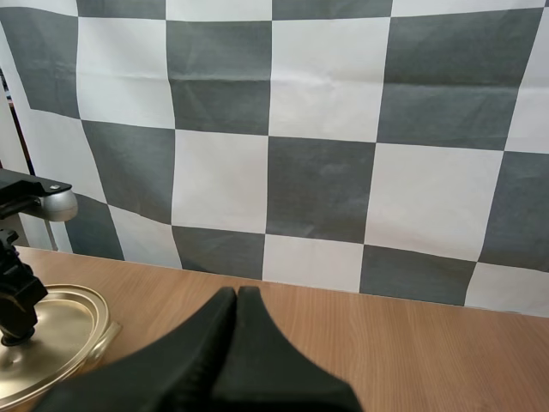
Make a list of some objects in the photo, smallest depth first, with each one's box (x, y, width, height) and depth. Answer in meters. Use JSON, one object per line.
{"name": "gold metal tray", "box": [0, 285, 120, 126], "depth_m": 0.364}
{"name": "checkered cloth", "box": [0, 0, 549, 316], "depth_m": 0.454}

